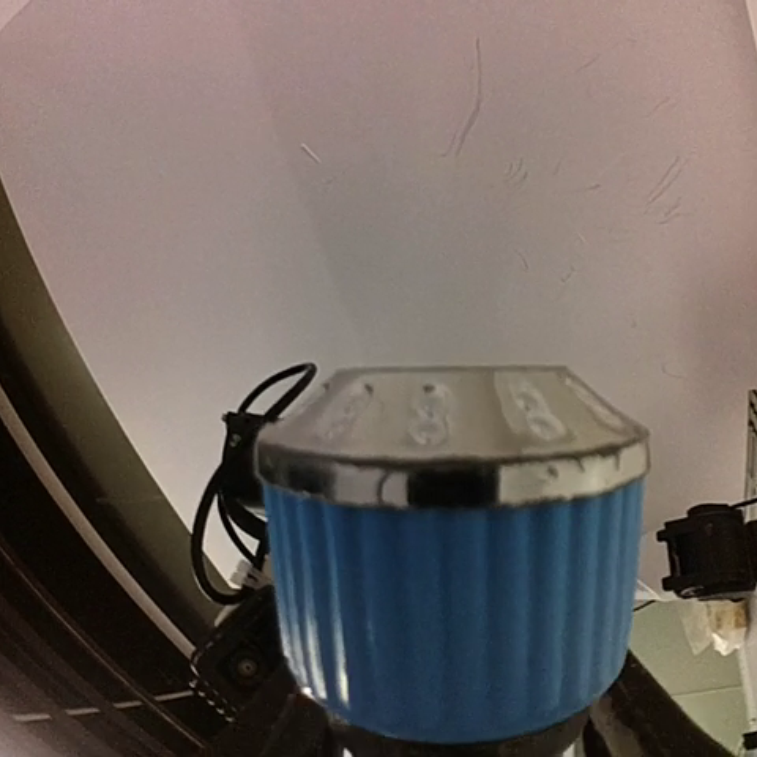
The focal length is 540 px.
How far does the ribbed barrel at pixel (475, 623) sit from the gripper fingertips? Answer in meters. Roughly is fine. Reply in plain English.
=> Measured at the fingertips, my distance to the ribbed barrel at pixel (475, 623) is 0.04 meters.
